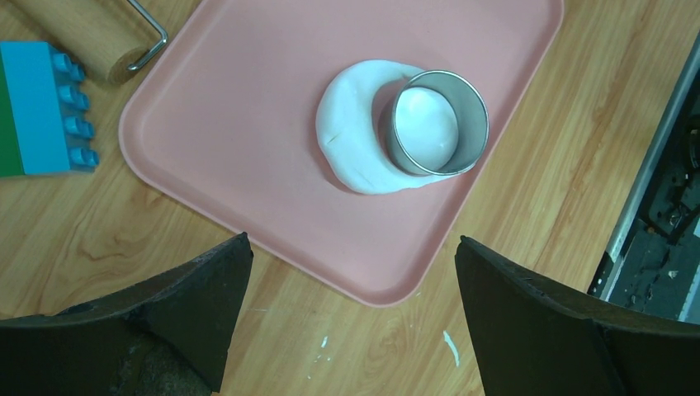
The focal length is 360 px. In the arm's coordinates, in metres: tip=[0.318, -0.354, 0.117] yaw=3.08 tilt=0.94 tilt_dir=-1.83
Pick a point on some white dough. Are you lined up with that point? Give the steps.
White dough: pixel (366, 171)
Spot straight below the gripper: (313, 228)
Offset right in the picture ~ 0.032 m
Offset up in the picture ~ 0.040 m
Picture right, in the arm's axes = (cos(yaw), sin(yaw)) = (cos(3.08), sin(3.08)) = (-0.998, 0.062)
Picture up, in the arm's axes = (-sin(yaw), cos(yaw)) = (-0.062, -0.998)
Move = offset right * picture right + offset up * picture up = 0.032 * (-0.998, 0.062) + 0.040 * (-0.062, -0.998) = (-0.034, -0.038) m
Target = tip + move = (0.318, -0.354) + (-0.034, -0.038) = (0.284, -0.392) m
Length of the move = sqrt((-0.034)**2 + (-0.038)**2) = 0.051 m
Lined up (within 0.02 m)? 0.051 >= 0.02, so no
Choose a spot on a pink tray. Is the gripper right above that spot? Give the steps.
Pink tray: pixel (217, 134)
Spot straight below the gripper: (313, 228)
Offset right in the picture ~ -0.064 m
Offset up in the picture ~ 0.061 m
Picture right, in the arm's axes = (cos(yaw), sin(yaw)) = (cos(3.08), sin(3.08)) = (-0.998, 0.062)
Picture up, in the arm's axes = (-sin(yaw), cos(yaw)) = (-0.062, -0.998)
Move = offset right * picture right + offset up * picture up = -0.064 * (-0.998, 0.062) + 0.061 * (-0.062, -0.998) = (0.060, -0.065) m
Target = tip + move = (0.318, -0.354) + (0.060, -0.065) = (0.378, -0.419) m
Length of the move = sqrt(0.060**2 + (-0.065)**2) = 0.088 m
Lined up (within 0.02 m)? 0.088 >= 0.02, so no
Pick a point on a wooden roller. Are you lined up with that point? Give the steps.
Wooden roller: pixel (76, 21)
Spot straight below the gripper: (313, 228)
Offset right in the picture ~ -0.130 m
Offset up in the picture ~ 0.107 m
Picture right, in the arm's axes = (cos(yaw), sin(yaw)) = (cos(3.08), sin(3.08)) = (-0.998, 0.062)
Picture up, in the arm's axes = (-sin(yaw), cos(yaw)) = (-0.062, -0.998)
Move = offset right * picture right + offset up * picture up = -0.130 * (-0.998, 0.062) + 0.107 * (-0.062, -0.998) = (0.123, -0.115) m
Target = tip + move = (0.318, -0.354) + (0.123, -0.115) = (0.441, -0.469) m
Length of the move = sqrt(0.123**2 + (-0.115)**2) = 0.168 m
Lined up (within 0.02 m)? 0.168 >= 0.02, so no
